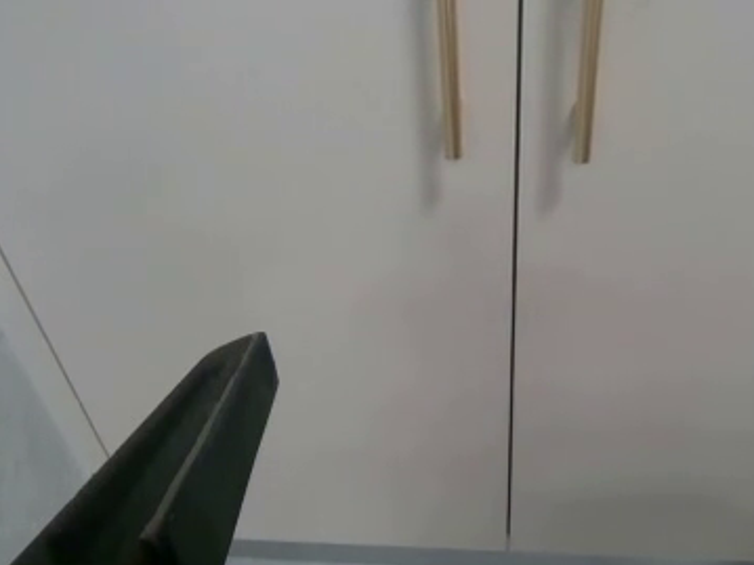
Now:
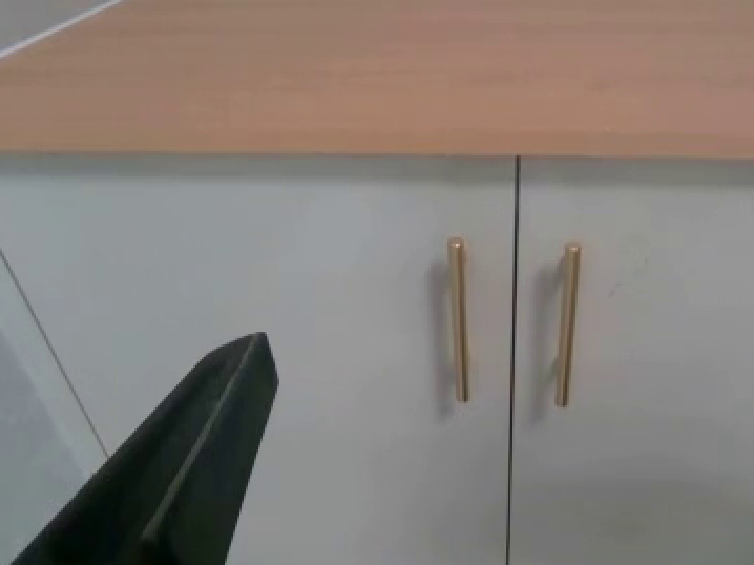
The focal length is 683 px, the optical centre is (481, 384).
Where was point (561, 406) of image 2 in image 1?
[580, 164]
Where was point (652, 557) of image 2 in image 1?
[685, 419]
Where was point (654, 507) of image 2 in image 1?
[691, 341]
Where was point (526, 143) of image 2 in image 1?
out of view
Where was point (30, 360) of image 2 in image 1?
out of view
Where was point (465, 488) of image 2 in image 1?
[458, 314]
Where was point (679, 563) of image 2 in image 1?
[718, 427]
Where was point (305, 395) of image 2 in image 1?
[257, 170]
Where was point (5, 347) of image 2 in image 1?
out of view
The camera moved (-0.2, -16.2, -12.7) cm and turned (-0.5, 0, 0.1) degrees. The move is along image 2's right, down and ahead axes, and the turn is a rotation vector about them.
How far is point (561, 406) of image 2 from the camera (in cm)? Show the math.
In image 1: (580, 164)
Lens distortion: small
Corrected for the turn = (580, 164) rotated by (0.5, 0, -0.1) degrees = (580, 157)
Parallax in y = 157 - 406 = -249 px
Pixels from centre = 157 - 384 = -227 px
Depth = (focal length · move down - pixels from centre · move ahead) / parallax = (683 · (-16.2) - (-227) · (-12.7)) / (-249) = (-11064.6 - 2882.9) / (-249) = -13947.5 / (-249) = 56.0 cm
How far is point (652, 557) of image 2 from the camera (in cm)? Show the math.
In image 1: (685, 419)
Lens distortion: small
Corrected for the turn = (685, 419) rotated by (0.5, 0, -0.1) degrees = (685, 413)
Parallax in y = 413 - 557 = -144 px
Pixels from centre = 413 - 384 = 29 px
Depth = (focal length · move down - pixels from centre · move ahead) / parallax = (683 · (-16.2) - 29 · (-12.7)) / (-144) = (-11064.6 - (-368.3)) / (-144) = -10696.3 / (-144) = 74.3 cm
